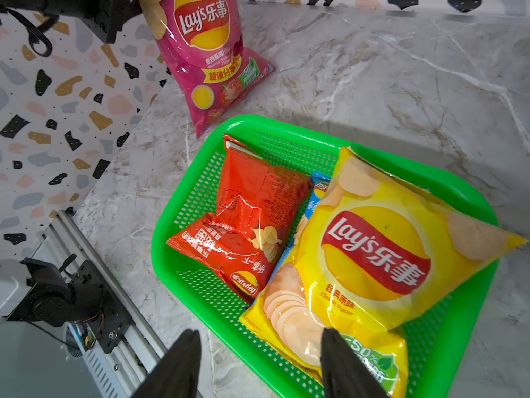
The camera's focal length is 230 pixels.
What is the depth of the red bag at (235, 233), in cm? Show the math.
Actual size ≈ 17.3 cm
Endpoints: (211, 270), (279, 166)
Size in the image = sqrt((279 - 211)^2 + (270 - 166)^2) = 124 px
Distance = focal length * actual size / size in the image = 230 * 17.3 / 124 = 32.1 cm
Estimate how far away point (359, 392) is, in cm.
6.3
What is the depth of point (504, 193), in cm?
29.7
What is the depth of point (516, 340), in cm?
25.3
